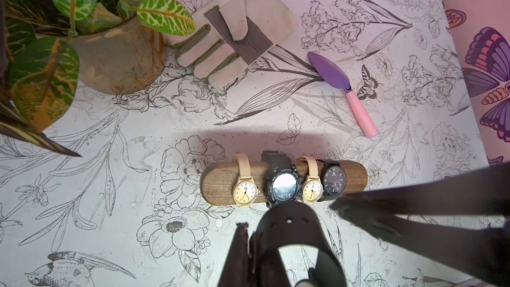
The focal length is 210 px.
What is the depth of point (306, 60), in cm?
44.6
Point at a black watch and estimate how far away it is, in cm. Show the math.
Position in the image: (281, 177)
Edge pixels: (264, 178), (297, 173)
Size in pixels = √((297 − 264)² + (178 − 173)²) = 33 px
True size ≈ 4.4 cm
Depth = focal length × true size ÷ size in pixels = 210 × 4.4 ÷ 33 = 28.0 cm
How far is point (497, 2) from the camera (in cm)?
55.7
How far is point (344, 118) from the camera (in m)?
0.443
